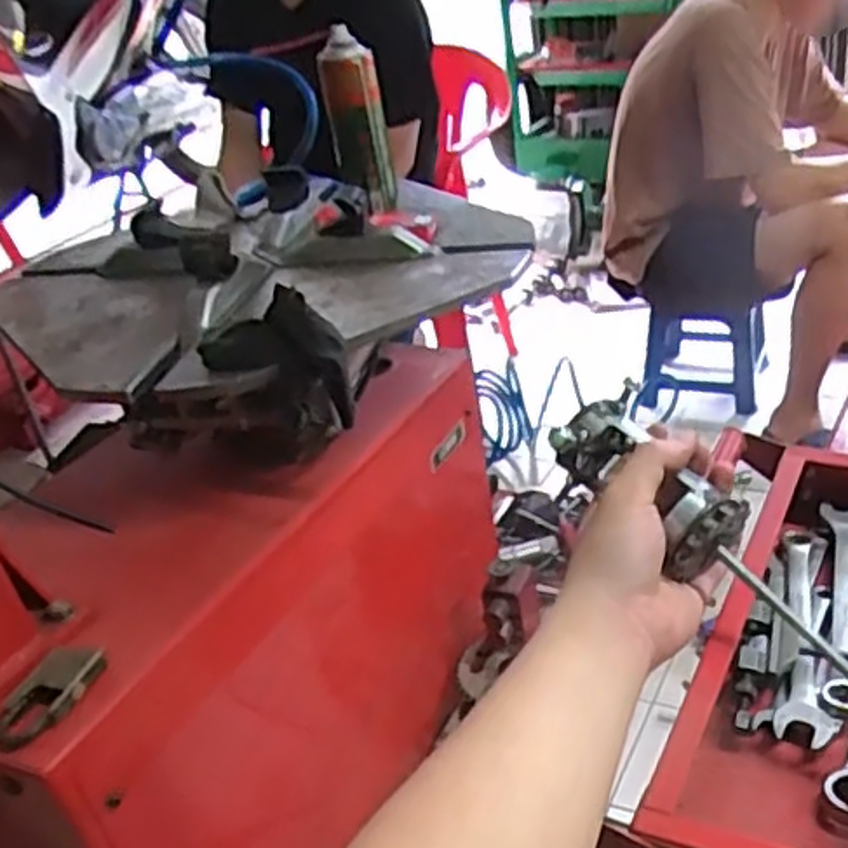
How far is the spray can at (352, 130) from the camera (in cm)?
119.1
